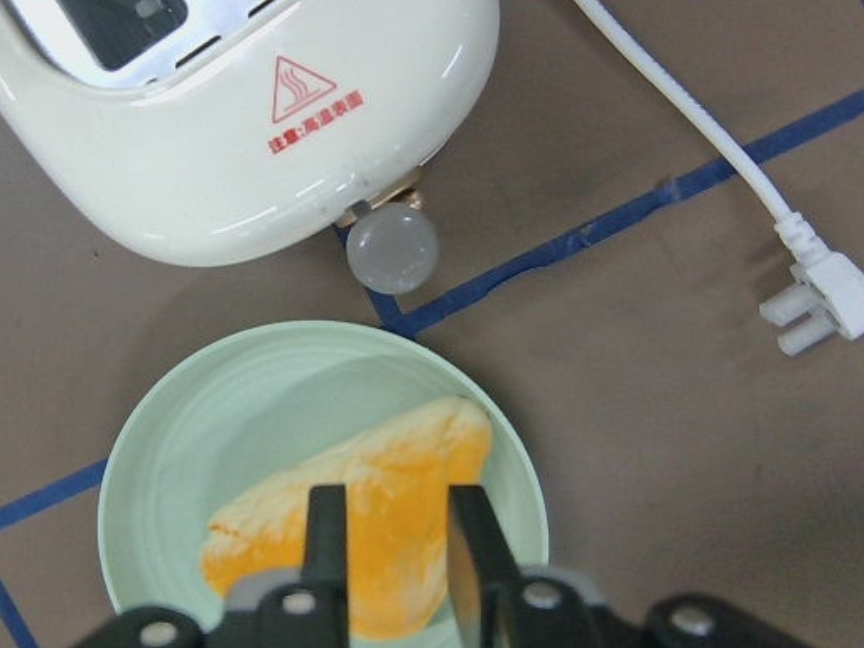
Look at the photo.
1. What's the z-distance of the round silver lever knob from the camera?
About 204 mm
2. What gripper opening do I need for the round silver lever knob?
About 25 mm
